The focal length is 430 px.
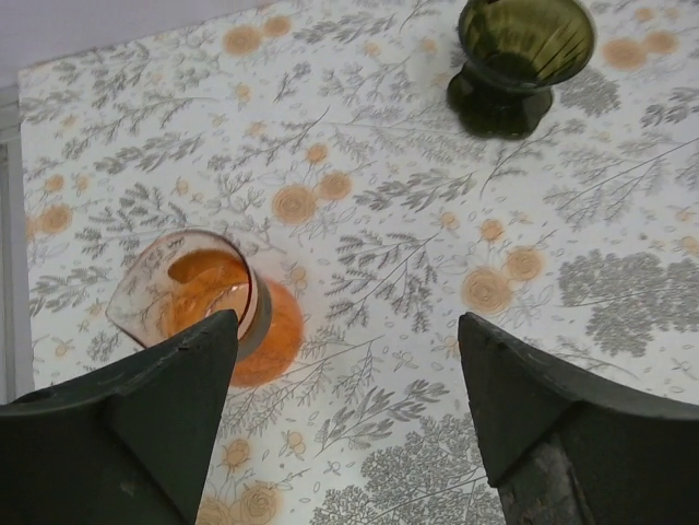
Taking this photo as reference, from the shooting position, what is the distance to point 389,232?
0.371 m

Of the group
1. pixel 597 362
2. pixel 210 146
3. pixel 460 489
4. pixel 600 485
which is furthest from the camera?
pixel 210 146

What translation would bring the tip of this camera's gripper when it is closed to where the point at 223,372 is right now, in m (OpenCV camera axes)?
(-0.038, 0.013, -0.018)

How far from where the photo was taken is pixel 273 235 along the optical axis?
375 mm

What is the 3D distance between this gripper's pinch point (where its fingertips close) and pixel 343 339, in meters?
0.199

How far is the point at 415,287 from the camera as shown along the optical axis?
0.355 m

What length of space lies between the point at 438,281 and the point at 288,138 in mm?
195

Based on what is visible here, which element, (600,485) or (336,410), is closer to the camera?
(600,485)

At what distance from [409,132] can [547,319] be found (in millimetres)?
207

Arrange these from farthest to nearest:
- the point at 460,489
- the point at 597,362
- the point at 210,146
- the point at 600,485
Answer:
the point at 210,146 > the point at 597,362 > the point at 460,489 > the point at 600,485

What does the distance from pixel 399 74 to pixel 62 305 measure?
14.83 inches

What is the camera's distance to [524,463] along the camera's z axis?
92mm

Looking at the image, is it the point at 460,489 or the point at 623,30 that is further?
the point at 623,30

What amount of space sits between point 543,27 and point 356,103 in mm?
173

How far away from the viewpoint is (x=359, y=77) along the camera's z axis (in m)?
0.424

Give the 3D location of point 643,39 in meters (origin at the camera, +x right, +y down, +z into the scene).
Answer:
(0.294, -0.227, 0.423)

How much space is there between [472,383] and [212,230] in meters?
0.304

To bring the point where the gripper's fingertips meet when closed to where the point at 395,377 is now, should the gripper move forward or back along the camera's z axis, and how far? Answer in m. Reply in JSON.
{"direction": "forward", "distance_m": 0.184}

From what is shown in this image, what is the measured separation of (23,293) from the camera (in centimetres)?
37.4

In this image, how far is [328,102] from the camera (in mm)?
416

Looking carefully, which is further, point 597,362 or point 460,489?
point 597,362

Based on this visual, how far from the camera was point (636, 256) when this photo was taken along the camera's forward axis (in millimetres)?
355

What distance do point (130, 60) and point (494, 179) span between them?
1.286 feet

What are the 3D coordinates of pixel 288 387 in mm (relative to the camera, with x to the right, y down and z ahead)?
(-49, 95, 335)

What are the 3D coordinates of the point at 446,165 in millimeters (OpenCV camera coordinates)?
(87, -92, 389)

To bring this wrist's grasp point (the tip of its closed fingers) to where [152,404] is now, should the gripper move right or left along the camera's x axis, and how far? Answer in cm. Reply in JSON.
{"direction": "left", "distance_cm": 3.8}

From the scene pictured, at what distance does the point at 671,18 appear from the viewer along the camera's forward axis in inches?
16.92
